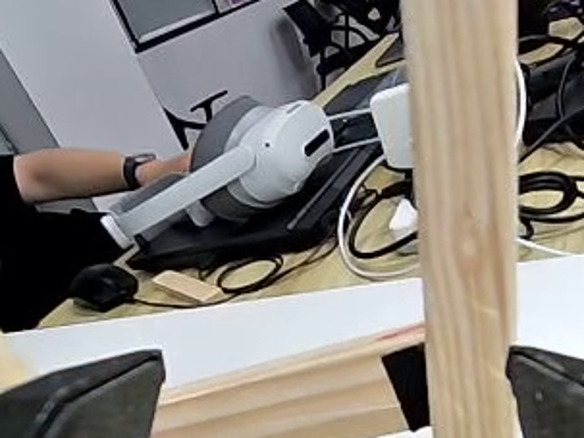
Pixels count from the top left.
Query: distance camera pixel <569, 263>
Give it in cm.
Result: 38.1 cm
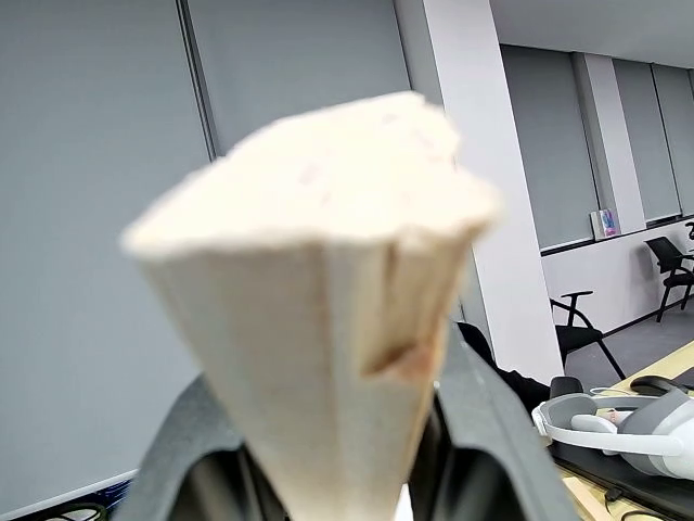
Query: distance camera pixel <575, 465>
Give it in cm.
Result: 56.4 cm
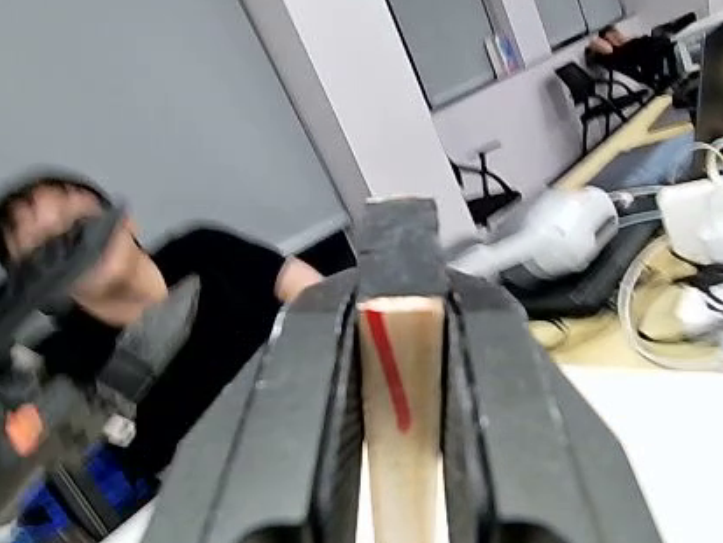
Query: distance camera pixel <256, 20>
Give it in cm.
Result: 168.2 cm
